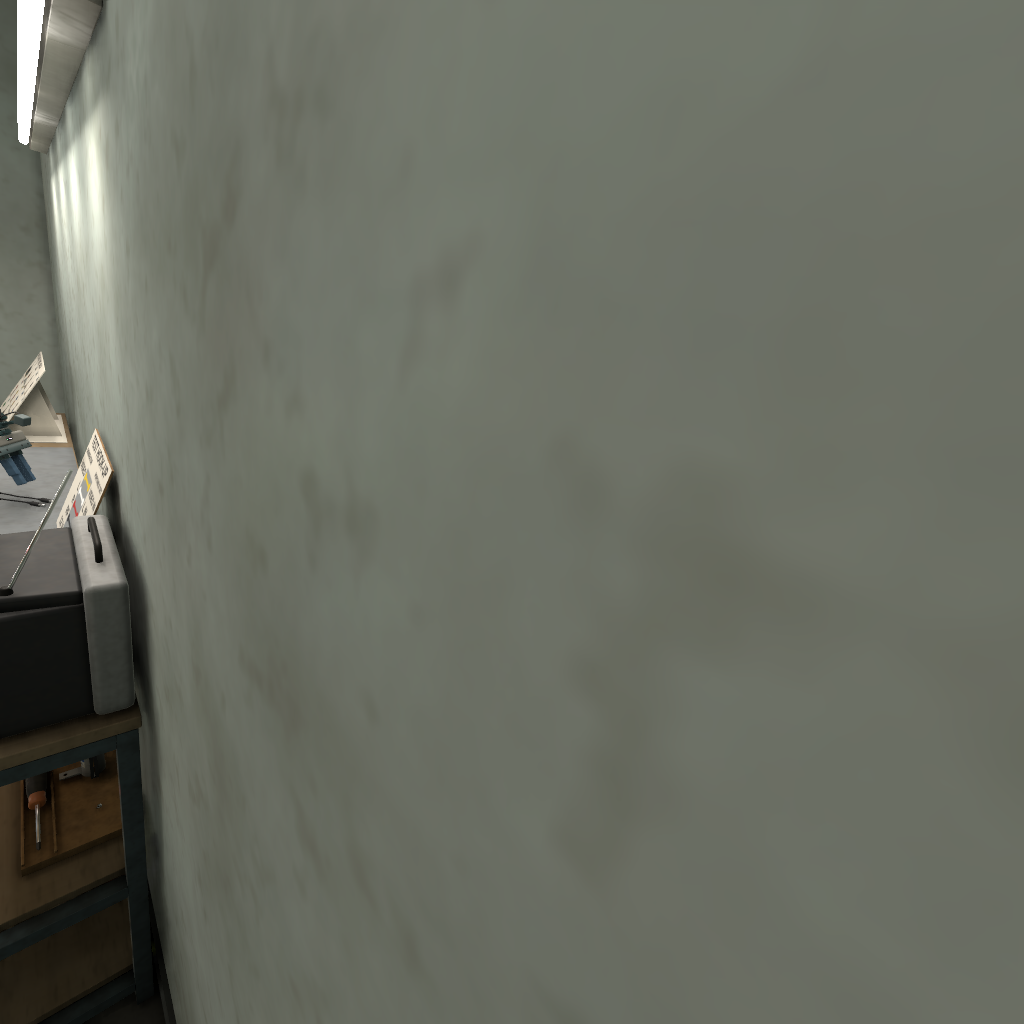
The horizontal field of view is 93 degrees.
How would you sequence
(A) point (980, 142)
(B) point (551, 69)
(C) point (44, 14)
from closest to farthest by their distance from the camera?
(A) point (980, 142) → (B) point (551, 69) → (C) point (44, 14)

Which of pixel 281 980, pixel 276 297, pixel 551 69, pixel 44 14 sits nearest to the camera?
pixel 551 69

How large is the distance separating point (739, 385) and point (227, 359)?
353mm

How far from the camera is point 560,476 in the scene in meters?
0.128

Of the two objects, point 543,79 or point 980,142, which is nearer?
point 980,142

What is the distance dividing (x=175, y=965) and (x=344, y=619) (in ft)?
3.799

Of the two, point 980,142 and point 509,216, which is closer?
point 980,142

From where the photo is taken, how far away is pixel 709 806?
105mm

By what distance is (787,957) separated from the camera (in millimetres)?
96

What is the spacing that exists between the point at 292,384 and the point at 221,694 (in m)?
0.328

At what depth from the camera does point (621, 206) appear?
0.355ft

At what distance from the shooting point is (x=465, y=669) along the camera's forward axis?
0.165 meters

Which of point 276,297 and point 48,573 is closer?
point 276,297

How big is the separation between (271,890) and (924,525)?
477 millimetres

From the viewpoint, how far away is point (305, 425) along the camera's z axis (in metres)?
0.248

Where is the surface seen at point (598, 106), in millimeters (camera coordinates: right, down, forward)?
(20, -92, 110)

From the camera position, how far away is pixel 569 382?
0.403ft

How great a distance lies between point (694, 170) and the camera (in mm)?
96

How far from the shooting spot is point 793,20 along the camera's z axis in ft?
0.269

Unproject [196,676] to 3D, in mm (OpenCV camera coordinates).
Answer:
(-335, 174, 516)

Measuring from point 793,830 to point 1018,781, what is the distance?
0.122 ft

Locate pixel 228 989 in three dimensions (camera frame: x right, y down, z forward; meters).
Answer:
(-0.309, 0.521, 0.531)

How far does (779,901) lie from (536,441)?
113 millimetres
